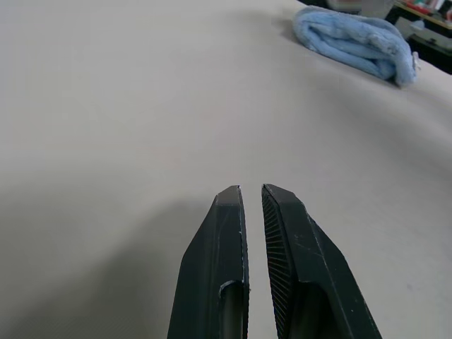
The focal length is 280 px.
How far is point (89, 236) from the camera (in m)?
0.096
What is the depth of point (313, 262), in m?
0.062
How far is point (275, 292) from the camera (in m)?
0.073
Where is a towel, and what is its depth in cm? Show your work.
Pixel: (368, 44)
Edge pixels: (296, 14), (414, 62)
Size in the image = √((414 − 296)² + (62 − 14)²) = 127 px
Physical size ≈ 15.1 cm
Depth = focal length × physical size / size in the image = 280 × 15.1 / 127 = 33.3 cm
